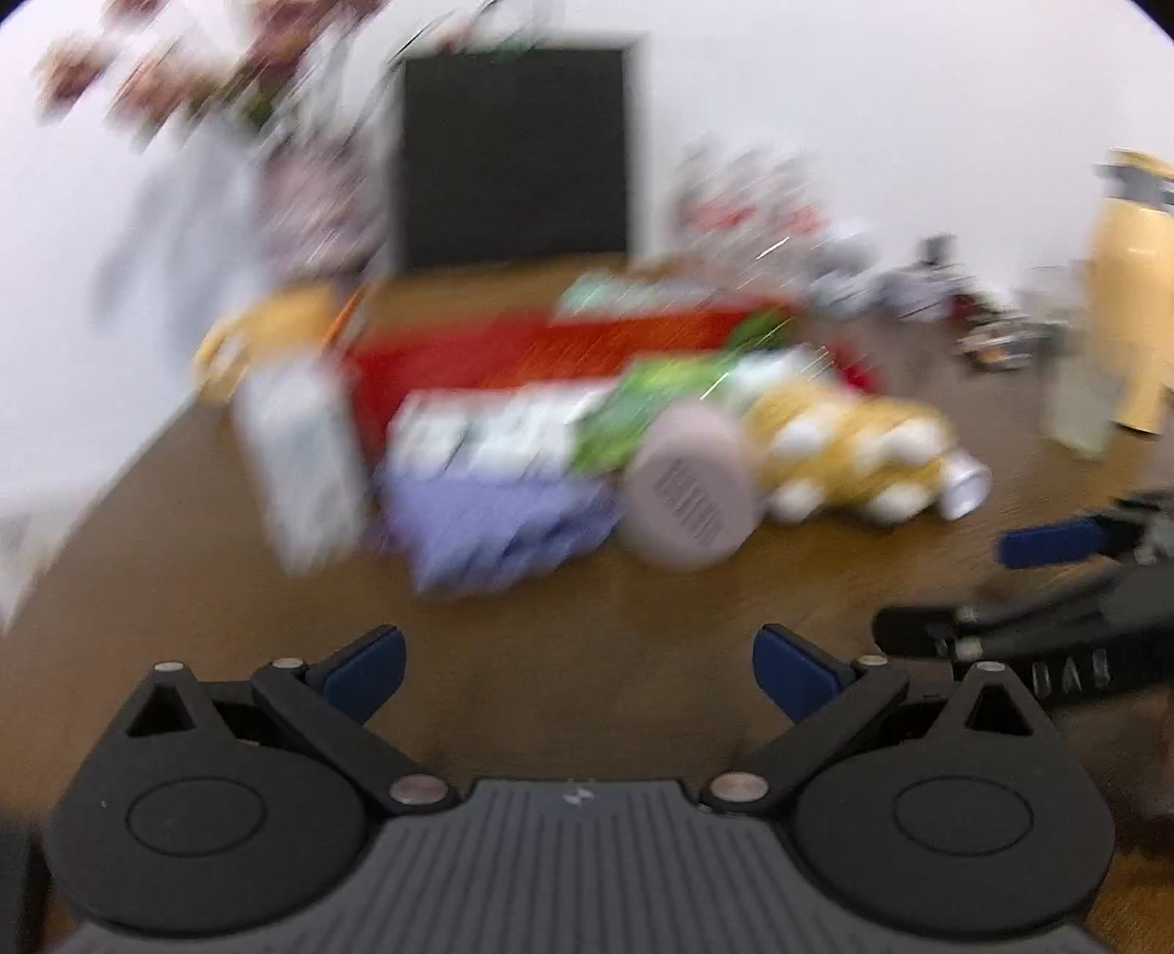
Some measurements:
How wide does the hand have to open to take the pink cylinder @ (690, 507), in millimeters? Approximately 54 millimeters
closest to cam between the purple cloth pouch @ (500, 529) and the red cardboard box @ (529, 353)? The purple cloth pouch
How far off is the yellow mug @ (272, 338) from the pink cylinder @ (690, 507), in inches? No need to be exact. Approximately 15 inches
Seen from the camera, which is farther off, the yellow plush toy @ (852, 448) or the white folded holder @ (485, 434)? The white folded holder
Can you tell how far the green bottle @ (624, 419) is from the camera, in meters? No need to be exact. Approximately 0.28 meters
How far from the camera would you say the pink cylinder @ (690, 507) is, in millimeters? Approximately 216 millimeters
